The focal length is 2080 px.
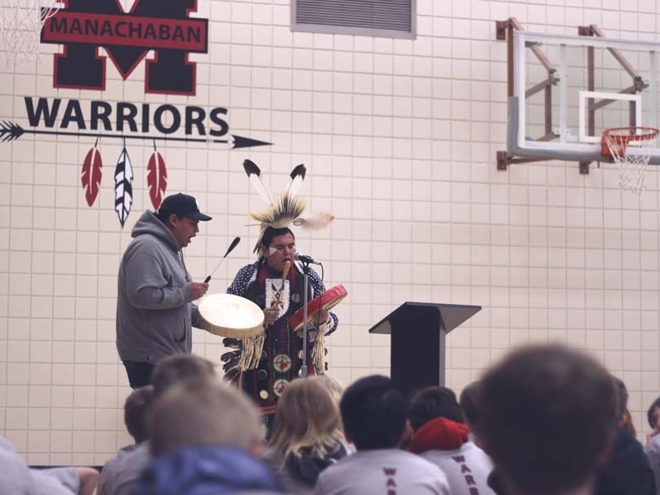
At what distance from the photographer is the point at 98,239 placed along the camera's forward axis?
14.6 metres

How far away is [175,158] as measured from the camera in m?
15.0

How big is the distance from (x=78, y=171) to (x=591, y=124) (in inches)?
155

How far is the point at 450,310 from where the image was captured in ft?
33.8

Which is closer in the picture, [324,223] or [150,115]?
[324,223]

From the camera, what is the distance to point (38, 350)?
14375 mm

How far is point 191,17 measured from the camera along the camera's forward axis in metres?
15.1

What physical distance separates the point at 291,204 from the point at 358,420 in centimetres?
601

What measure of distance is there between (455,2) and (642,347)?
119 inches

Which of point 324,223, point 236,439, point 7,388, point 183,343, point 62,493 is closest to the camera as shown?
point 236,439

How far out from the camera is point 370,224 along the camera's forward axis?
15469 mm

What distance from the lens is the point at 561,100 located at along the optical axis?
1503 cm

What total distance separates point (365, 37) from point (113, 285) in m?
2.77

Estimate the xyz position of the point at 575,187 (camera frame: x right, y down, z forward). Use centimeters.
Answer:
(189, -46, 1609)

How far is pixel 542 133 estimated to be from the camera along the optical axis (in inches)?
619

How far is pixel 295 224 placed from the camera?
38.5 feet

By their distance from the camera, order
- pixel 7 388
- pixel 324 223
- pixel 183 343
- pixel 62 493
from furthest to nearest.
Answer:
pixel 7 388, pixel 324 223, pixel 183 343, pixel 62 493

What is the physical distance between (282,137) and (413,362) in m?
4.99

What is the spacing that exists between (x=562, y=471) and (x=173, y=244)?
25.9 ft

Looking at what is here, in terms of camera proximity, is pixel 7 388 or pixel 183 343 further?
pixel 7 388

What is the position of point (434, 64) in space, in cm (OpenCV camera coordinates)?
(79, -139, 1581)

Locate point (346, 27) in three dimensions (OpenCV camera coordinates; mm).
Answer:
(125, -1648, 15648)

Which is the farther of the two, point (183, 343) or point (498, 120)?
point (498, 120)
